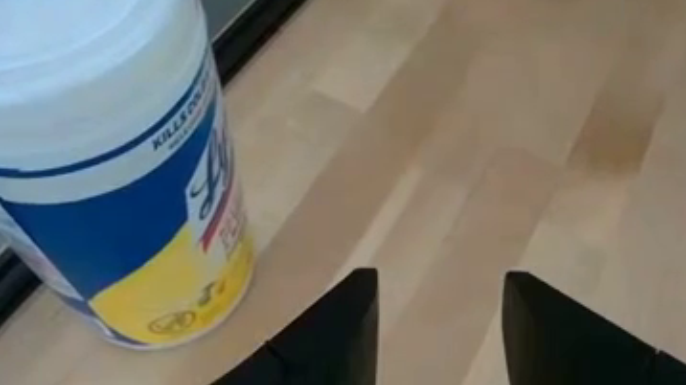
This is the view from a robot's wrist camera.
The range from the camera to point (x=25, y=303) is 36.6cm.
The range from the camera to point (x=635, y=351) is 7.2cm.
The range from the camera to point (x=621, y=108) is 45.7cm.
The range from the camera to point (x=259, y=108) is 44.9cm.
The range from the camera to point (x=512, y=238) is 39.5cm.
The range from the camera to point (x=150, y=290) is 28.8cm.
